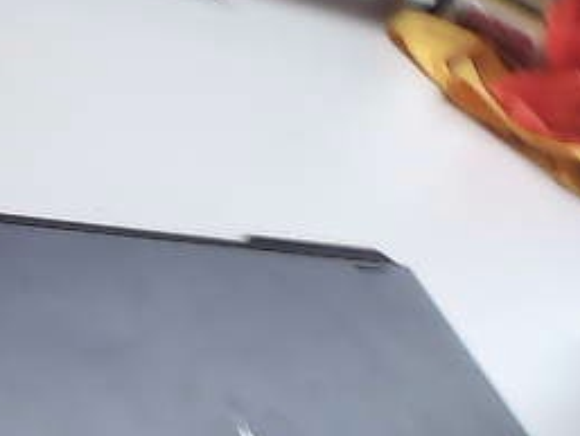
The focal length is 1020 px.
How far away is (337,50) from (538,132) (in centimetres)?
20.2

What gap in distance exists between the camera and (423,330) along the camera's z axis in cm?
54.8

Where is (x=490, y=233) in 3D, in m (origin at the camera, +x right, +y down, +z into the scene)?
(0.142, 0.013, 0.760)

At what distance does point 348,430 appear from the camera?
0.445 m

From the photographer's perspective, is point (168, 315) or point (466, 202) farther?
point (466, 202)

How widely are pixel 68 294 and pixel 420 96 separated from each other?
561 millimetres

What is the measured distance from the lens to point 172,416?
1.273 ft

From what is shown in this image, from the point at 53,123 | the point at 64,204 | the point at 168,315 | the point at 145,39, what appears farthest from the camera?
the point at 145,39

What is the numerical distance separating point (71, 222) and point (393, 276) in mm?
203

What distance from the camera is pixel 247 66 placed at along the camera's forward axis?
754 millimetres

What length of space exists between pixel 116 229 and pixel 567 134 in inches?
24.47

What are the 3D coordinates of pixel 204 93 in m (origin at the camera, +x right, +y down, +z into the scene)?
(-0.056, -0.081, 0.681)

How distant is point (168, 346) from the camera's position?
0.418 meters

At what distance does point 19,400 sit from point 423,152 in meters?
0.520

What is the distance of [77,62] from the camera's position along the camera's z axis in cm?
61.7

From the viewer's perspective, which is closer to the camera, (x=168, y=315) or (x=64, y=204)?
(x=168, y=315)

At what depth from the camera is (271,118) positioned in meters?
0.709

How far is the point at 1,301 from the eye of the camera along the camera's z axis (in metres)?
0.381

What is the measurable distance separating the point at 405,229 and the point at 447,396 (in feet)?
0.638

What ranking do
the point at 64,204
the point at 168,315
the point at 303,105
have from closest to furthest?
the point at 168,315 < the point at 64,204 < the point at 303,105

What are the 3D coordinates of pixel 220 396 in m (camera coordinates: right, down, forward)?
(-0.028, 0.072, 0.413)

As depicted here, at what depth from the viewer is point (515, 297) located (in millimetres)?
700

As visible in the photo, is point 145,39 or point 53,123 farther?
point 145,39
